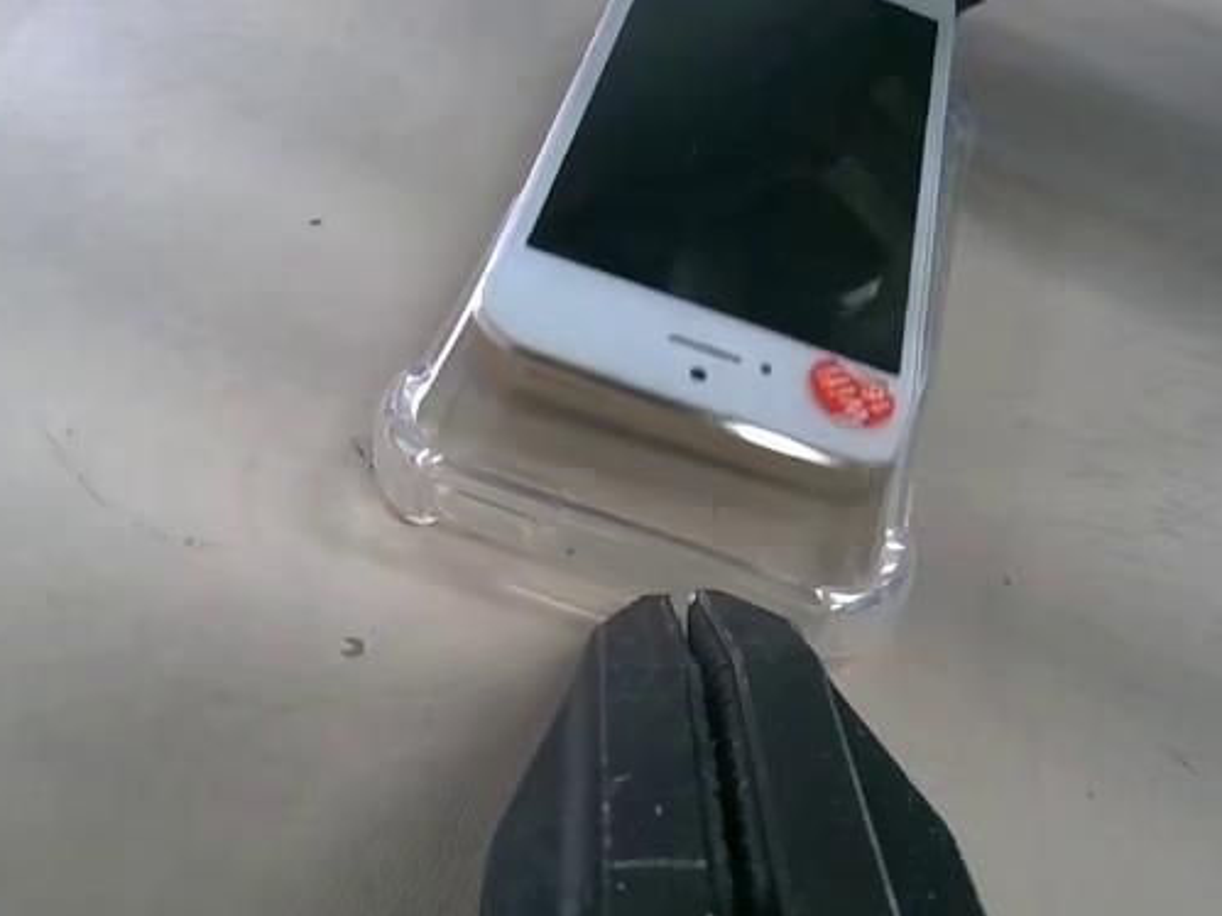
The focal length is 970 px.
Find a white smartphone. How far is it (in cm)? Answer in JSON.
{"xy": [718, 241], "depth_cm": 11.9}
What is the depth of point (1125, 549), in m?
0.124
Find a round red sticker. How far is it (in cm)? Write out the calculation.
Location: (853, 400)
Edges: (809, 379), (893, 415)
Size in the image = √((893 − 809)² + (415 − 379)²) = 91 px
True size ≈ 1.0 cm
Distance from the camera = focal length × true size ÷ size in the image = 970 × 1.0 ÷ 91 = 10.7 cm
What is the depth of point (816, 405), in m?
0.109
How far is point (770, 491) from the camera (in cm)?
11.0
